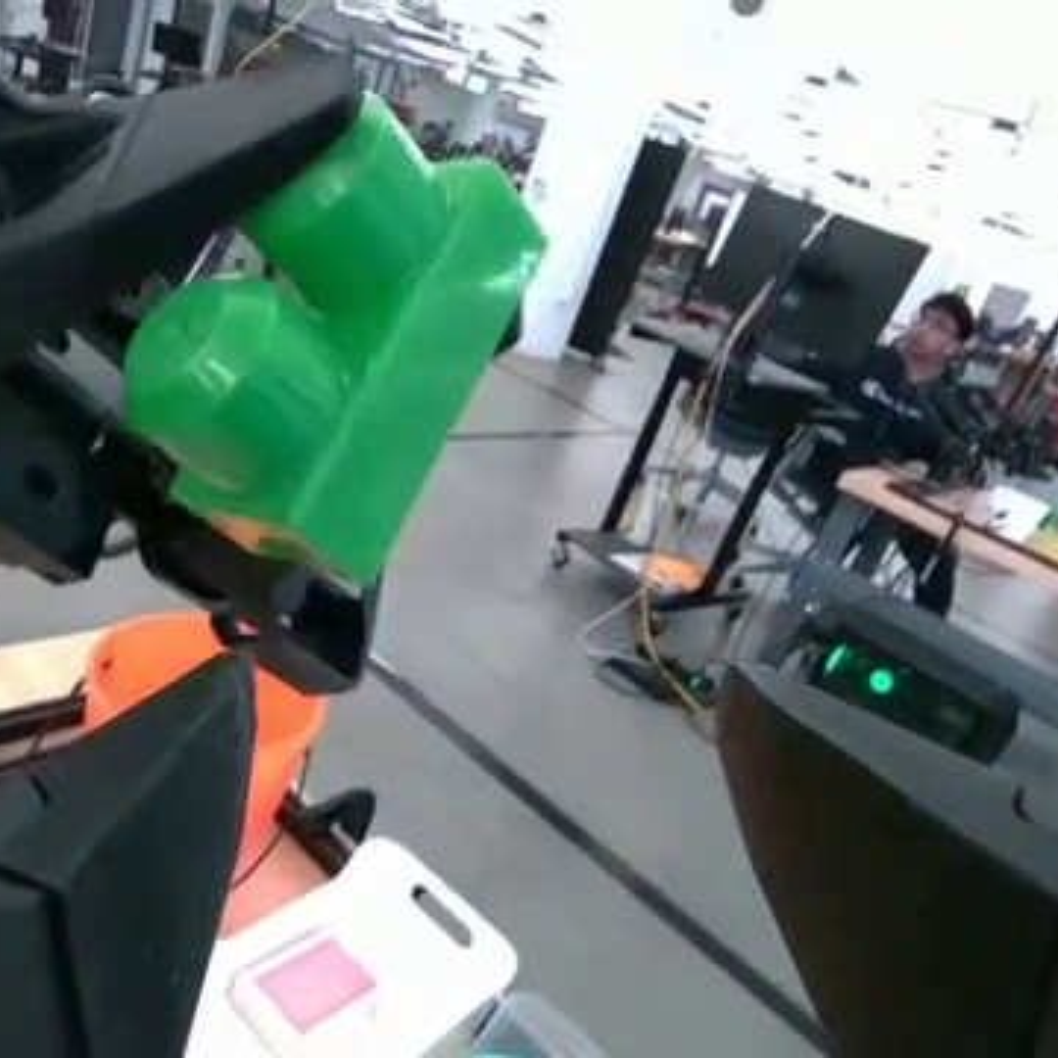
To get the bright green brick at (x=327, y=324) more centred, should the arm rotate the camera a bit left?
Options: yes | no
yes
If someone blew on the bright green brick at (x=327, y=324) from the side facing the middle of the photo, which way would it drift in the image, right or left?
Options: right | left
left
